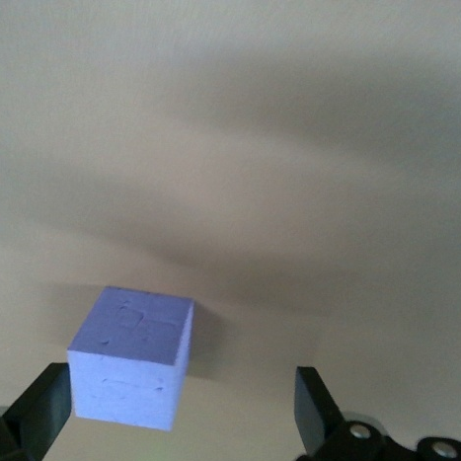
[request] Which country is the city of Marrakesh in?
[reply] Marrakesh is in Morocco.
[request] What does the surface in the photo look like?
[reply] It's a plain, pale beige surface with soft shadows across it.
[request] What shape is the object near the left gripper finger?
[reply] It's roughly a cube.
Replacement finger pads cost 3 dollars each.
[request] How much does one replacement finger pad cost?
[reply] One replacement finger pad costs 3 dollars.
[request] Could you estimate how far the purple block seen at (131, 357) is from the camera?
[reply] 20.7 cm.
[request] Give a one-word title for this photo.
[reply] Block
